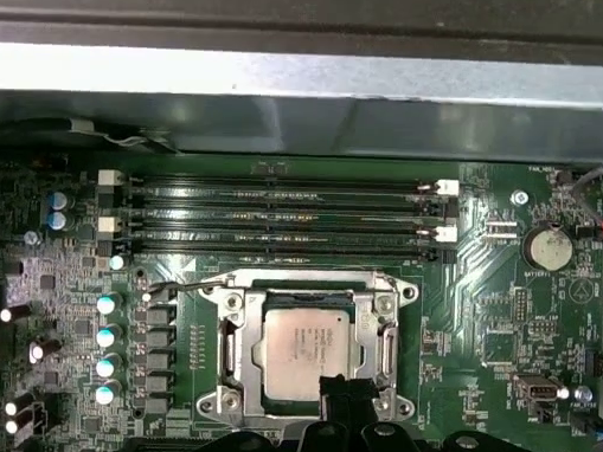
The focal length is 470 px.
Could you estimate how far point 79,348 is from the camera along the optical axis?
222 mm

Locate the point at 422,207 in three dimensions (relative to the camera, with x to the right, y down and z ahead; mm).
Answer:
(56, -9, 216)

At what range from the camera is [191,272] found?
0.221 metres

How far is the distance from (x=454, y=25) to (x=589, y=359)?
212mm

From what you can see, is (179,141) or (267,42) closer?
(267,42)

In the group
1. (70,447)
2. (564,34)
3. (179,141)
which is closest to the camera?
(564,34)

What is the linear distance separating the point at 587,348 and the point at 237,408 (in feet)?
0.559

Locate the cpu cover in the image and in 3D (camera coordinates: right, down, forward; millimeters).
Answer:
(243,336), at (-26, 50, 214)

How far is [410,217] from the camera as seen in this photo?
21.7cm

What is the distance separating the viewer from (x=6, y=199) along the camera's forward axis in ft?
0.722

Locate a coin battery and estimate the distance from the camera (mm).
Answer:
[546,247], 215 mm

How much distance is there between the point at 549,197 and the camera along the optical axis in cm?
22.0

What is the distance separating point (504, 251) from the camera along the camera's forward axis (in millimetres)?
221

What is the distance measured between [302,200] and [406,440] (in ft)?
0.425

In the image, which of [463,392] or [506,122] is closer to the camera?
[506,122]

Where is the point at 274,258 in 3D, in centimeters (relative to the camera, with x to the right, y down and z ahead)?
(-1.3, 1.5, 22.0)

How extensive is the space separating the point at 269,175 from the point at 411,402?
0.127 m

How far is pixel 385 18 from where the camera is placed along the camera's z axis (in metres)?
0.069

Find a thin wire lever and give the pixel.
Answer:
(181, 282)

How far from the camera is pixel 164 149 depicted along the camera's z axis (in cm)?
21.7
